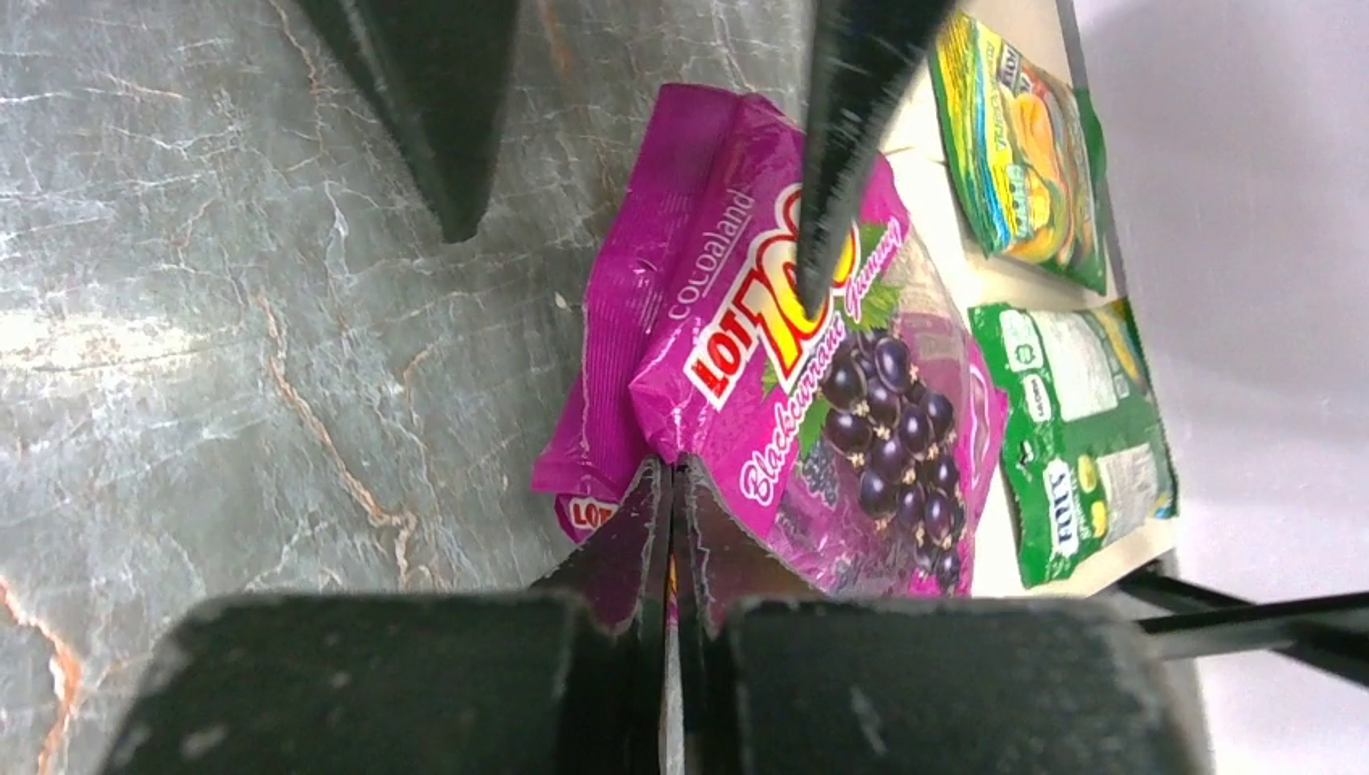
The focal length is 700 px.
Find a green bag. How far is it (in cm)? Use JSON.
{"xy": [1085, 451], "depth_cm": 34.3}
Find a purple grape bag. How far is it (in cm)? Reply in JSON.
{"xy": [691, 302], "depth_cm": 15.4}
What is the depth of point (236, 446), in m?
0.154
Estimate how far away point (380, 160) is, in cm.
18.7
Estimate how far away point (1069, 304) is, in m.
0.391
